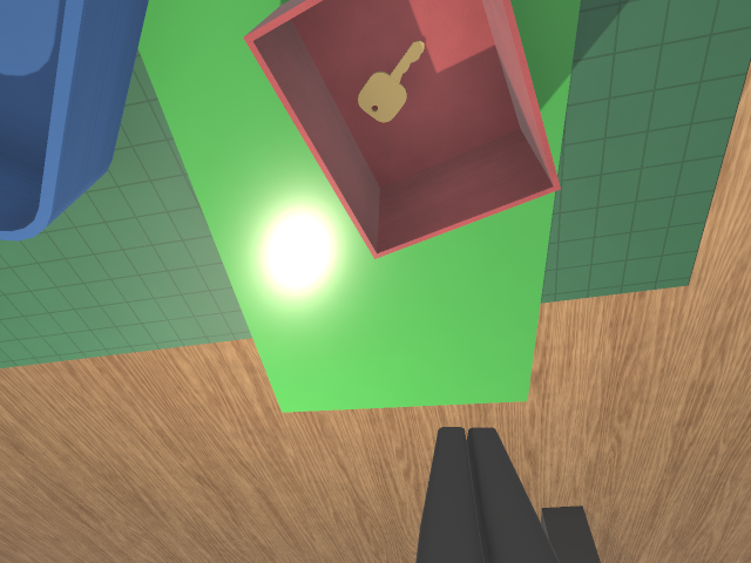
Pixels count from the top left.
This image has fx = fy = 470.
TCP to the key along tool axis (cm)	22.2
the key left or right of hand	left
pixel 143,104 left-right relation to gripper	left
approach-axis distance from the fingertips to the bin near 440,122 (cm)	22.5
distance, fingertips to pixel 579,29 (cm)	25.0
